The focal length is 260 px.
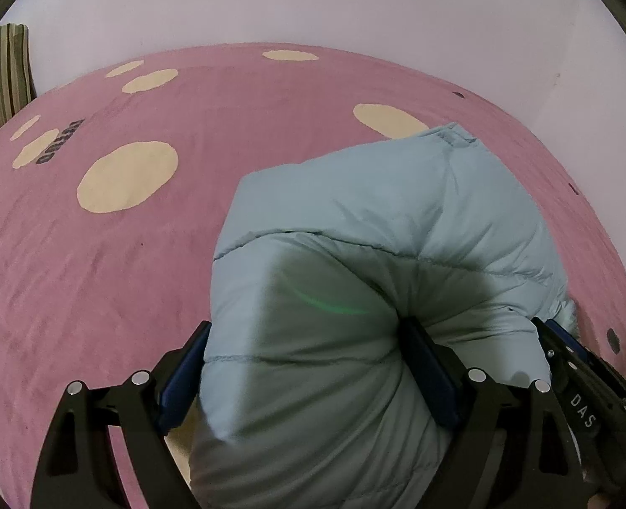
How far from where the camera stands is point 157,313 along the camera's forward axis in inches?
4.30

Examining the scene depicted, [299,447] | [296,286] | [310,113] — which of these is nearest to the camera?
[299,447]

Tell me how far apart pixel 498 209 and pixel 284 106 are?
22.7 cm

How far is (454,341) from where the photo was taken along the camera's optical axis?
107mm

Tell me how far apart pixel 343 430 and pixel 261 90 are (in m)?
0.326

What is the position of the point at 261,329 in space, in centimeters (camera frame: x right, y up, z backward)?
(-1.6, -2.3, -7.7)

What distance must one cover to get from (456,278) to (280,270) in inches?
3.16

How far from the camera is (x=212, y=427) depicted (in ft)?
0.210

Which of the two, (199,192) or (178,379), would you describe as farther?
(199,192)

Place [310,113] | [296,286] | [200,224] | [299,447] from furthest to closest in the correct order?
[310,113] > [200,224] > [296,286] > [299,447]

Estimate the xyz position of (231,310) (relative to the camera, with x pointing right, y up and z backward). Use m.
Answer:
(-0.028, -0.019, -0.085)

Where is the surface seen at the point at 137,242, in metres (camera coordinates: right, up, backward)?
(-0.106, 0.008, -0.130)

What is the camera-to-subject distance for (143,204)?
0.147 m

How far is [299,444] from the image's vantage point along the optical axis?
64mm

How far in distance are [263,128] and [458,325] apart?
213 mm

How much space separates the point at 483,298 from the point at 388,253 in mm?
60

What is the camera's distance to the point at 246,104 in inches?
9.32

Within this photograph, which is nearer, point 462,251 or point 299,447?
point 299,447

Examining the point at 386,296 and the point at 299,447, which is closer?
the point at 299,447

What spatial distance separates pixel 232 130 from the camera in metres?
0.204

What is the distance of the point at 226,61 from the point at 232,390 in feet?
1.533

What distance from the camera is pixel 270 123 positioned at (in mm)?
217

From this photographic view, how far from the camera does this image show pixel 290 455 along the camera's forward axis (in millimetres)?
61
